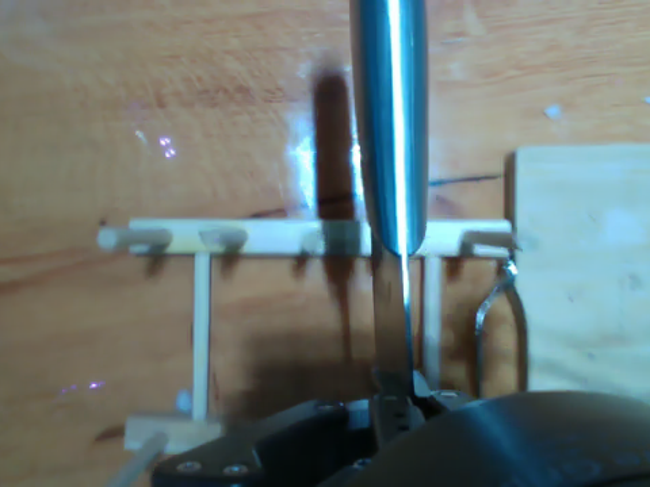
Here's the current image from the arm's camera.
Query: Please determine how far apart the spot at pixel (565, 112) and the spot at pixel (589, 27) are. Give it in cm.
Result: 4.9
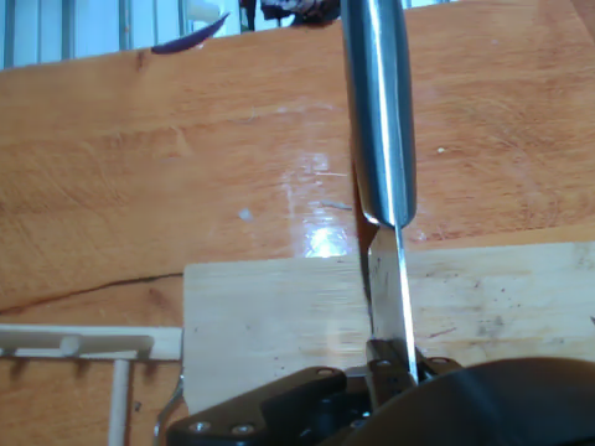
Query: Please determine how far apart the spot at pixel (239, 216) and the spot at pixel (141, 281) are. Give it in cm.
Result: 4.9
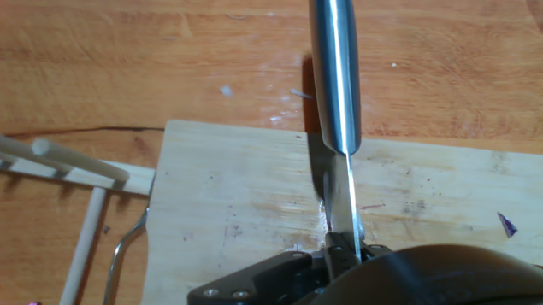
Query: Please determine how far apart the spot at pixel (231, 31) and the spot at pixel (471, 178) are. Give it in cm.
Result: 21.7
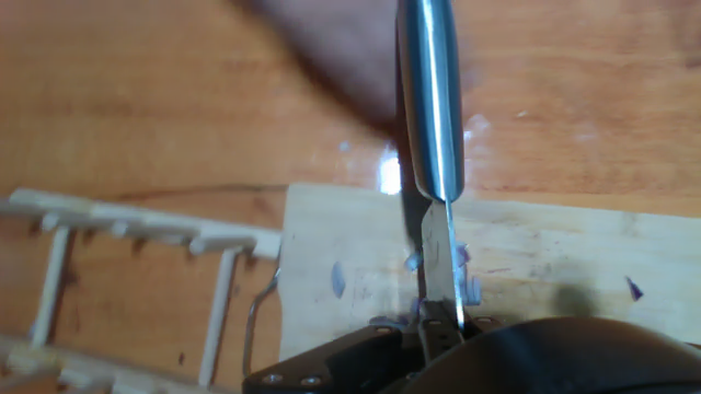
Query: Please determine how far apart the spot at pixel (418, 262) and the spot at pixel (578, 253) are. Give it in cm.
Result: 10.8
